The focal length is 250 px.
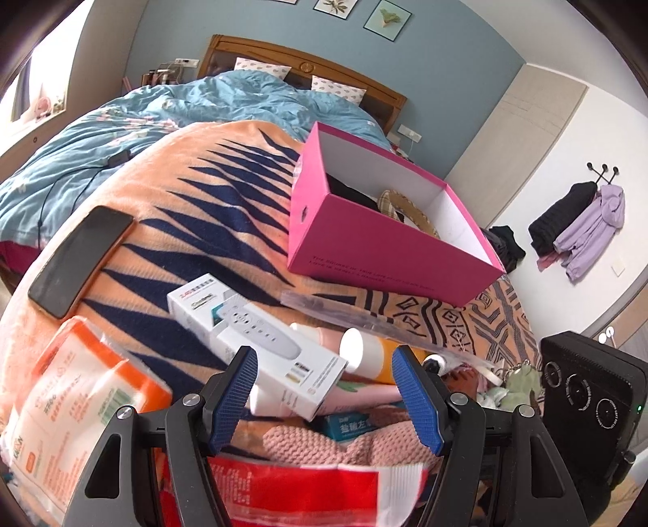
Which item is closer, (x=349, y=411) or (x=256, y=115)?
(x=349, y=411)

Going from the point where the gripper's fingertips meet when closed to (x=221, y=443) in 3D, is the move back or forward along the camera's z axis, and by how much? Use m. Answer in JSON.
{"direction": "back", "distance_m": 0.065}

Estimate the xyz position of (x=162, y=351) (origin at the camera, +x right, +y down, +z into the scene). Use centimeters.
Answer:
(-13.1, 5.2, 16.4)

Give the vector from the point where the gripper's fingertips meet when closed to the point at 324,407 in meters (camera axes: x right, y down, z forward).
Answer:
(-0.001, 0.053, 0.035)

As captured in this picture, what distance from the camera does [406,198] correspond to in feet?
1.524

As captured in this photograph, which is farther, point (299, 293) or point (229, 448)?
point (299, 293)

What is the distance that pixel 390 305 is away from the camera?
0.300m

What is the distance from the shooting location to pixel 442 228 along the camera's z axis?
442 millimetres

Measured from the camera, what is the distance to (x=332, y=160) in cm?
39.7

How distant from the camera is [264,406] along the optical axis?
6.13 inches

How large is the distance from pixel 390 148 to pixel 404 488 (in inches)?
62.75

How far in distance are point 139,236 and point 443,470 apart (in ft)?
0.983

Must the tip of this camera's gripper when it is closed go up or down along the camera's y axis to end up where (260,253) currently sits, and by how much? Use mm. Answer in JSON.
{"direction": "up", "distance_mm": 70}

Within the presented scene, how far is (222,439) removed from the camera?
0.067 metres

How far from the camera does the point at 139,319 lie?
168 mm

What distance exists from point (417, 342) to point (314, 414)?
0.182m

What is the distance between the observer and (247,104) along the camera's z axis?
41.09 inches

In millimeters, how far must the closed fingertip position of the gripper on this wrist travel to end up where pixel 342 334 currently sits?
92

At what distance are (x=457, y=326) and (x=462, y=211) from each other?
0.689 feet

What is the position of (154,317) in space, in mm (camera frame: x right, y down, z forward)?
(-146, 26, 177)

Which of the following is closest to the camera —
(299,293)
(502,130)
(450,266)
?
(299,293)

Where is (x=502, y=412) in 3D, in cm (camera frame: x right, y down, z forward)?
(6.4, 4.5, 6.5)

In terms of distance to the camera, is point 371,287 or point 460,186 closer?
point 371,287

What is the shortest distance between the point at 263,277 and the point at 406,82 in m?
2.338

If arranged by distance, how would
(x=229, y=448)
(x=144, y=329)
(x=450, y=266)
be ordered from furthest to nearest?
(x=450, y=266)
(x=144, y=329)
(x=229, y=448)

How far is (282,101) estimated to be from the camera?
1.135 metres

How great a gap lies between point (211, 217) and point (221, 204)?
0.103 ft
